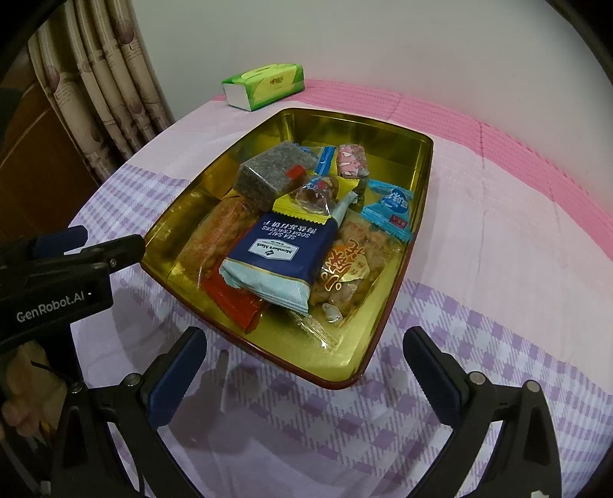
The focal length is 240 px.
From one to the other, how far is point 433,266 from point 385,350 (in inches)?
3.09

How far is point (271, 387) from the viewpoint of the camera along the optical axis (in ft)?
0.442

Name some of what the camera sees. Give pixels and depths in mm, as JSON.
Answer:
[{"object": "grey bar", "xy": [264, 174], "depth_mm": 154}, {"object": "tabletop", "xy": [479, 238], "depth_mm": 178}, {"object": "checked cloth", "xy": [479, 345], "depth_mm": 130}, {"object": "green tissue box", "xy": [264, 86], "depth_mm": 330}, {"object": "gold tin tray", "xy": [416, 153], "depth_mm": 210}, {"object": "light blue sweet", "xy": [391, 209], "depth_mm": 172}]

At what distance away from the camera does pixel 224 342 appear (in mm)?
154

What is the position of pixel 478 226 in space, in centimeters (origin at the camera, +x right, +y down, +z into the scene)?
(17.0, -3.2, 18.4)

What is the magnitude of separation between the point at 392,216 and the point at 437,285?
65 mm

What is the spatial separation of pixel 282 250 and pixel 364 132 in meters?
0.174

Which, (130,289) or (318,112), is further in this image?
(318,112)

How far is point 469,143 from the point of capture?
258 mm

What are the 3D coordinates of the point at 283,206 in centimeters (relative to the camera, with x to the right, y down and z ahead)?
(-1.4, -3.5, 15.3)

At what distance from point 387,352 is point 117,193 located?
417mm

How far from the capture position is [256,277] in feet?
0.428

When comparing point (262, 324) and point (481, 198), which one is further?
point (481, 198)

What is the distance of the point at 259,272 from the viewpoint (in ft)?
0.430

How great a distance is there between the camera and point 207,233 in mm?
172

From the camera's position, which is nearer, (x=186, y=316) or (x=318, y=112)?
(x=186, y=316)

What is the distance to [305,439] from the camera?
11.4 cm

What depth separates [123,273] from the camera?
19.3cm
